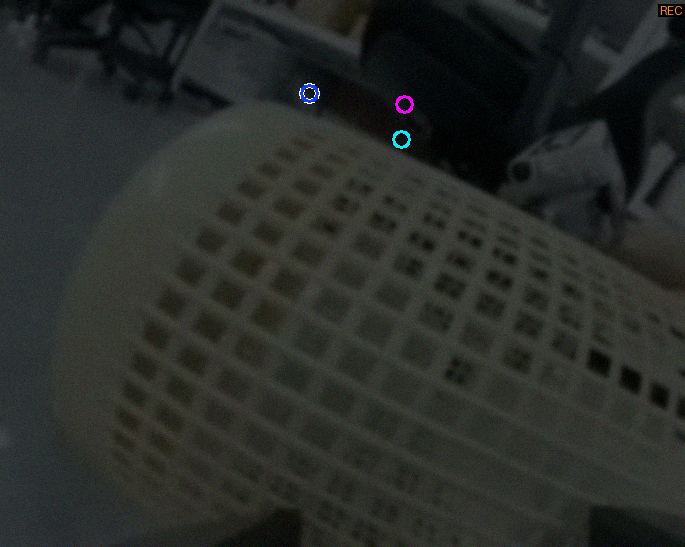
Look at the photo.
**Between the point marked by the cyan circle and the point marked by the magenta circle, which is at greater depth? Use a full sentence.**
Of the point marked by the cyan circle and the point marked by the magenta circle, the more remote from the camera is the point marked by the cyan circle.

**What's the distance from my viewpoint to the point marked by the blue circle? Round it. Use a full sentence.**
Looking through the camera, the point marked by the blue circle is about 1.8 m away.

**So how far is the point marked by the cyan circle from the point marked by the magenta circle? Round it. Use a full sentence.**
From the point marked by the cyan circle to the point marked by the magenta circle it is 1.4 m.

